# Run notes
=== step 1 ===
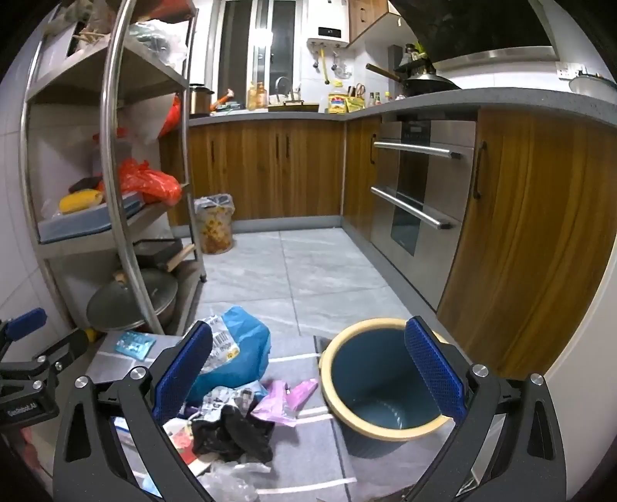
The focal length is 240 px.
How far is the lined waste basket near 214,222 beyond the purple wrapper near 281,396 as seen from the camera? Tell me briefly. 3.0 feet behind.
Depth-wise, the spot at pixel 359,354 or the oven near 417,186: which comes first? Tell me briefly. The closer one is the spot at pixel 359,354.
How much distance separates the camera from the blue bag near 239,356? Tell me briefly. I'd estimate 1.0 feet.
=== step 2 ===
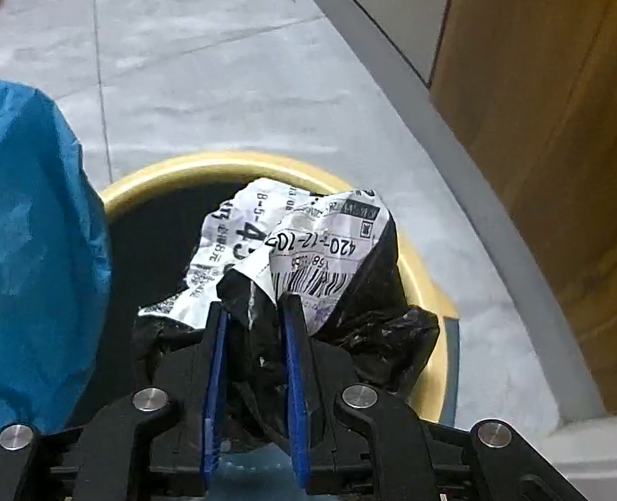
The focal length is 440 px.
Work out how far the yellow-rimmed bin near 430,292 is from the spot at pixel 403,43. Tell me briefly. Roughly 1.4 feet.
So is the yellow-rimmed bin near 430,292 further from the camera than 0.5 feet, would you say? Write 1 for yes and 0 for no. 1
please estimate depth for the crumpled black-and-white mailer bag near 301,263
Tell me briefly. 0.4 feet, roughly.
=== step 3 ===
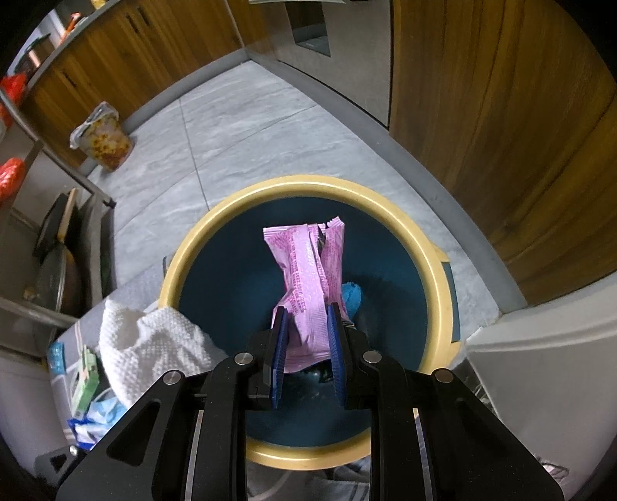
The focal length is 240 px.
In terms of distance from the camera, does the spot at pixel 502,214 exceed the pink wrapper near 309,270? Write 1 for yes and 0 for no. 1
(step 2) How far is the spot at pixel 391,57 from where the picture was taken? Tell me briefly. Approximately 1.9 feet.
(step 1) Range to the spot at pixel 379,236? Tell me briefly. Depth: 3.6 feet.
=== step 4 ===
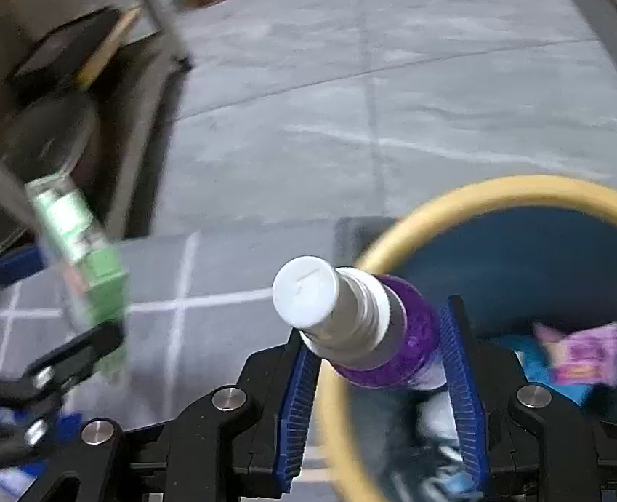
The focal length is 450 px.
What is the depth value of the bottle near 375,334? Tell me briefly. Its depth is about 0.3 feet.
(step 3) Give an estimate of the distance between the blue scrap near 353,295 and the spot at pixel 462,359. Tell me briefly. My estimate is 0.9 feet.
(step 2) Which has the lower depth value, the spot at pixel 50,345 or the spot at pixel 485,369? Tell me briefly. Closer: the spot at pixel 50,345
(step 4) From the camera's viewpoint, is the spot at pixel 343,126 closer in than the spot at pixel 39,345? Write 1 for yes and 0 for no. 0
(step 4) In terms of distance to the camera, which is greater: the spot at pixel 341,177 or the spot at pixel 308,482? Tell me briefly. That would be the spot at pixel 341,177.
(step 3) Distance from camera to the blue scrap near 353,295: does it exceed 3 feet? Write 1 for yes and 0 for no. 0
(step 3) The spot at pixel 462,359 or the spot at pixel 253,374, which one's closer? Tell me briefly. The spot at pixel 253,374, I think.
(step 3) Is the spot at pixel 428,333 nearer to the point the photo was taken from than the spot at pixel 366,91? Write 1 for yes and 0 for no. 1
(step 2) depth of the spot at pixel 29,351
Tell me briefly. Around 0.5 feet.
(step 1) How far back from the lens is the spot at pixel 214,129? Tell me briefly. About 4.0 feet.
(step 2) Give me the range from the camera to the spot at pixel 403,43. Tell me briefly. Close to 1.8 feet.
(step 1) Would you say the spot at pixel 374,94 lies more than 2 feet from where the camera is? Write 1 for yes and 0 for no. 1
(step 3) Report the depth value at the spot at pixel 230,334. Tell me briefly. 0.9 feet or so.
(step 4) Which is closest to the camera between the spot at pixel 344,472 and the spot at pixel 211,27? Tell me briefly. The spot at pixel 344,472, I think.
